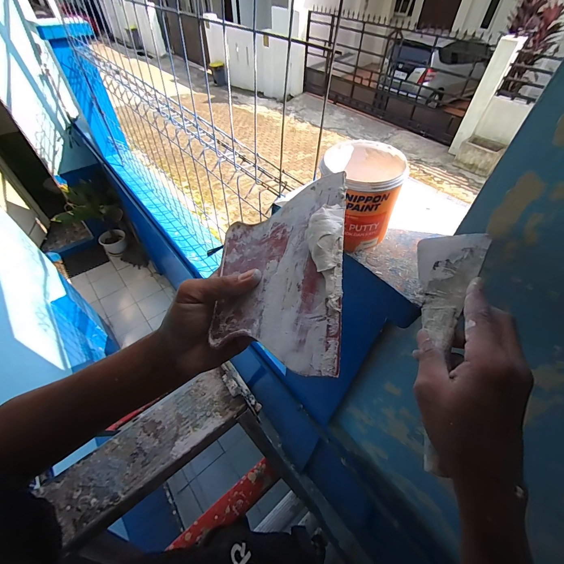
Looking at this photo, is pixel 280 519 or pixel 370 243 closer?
pixel 370 243

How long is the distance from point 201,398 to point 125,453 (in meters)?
0.114

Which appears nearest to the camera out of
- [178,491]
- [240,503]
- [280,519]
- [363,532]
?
[240,503]

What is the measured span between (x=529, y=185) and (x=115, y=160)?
8.699 ft

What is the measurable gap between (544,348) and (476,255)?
136 mm

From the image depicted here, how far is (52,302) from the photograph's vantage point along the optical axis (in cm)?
193.4

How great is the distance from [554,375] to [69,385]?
1.712 feet

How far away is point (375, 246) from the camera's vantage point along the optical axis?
410 mm

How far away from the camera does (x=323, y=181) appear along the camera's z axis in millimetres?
249

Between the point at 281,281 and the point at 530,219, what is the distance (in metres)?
0.244

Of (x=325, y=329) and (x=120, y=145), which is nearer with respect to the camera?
(x=325, y=329)

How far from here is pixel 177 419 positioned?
397mm

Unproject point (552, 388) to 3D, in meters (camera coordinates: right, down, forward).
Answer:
(0.314, 0.124, 0.323)

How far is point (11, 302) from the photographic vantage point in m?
1.479

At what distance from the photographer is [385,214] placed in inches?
14.49

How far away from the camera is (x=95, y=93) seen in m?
1.769

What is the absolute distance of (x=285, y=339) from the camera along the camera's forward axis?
0.664 feet

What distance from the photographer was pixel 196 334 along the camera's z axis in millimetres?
254

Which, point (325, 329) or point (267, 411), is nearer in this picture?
point (325, 329)

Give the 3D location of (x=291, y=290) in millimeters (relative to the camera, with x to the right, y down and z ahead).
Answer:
(7, 7, 220)

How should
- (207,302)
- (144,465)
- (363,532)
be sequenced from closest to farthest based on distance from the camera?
(207,302)
(144,465)
(363,532)

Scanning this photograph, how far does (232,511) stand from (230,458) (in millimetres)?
1764

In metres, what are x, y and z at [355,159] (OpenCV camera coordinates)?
(0.107, -0.179, 0.405)
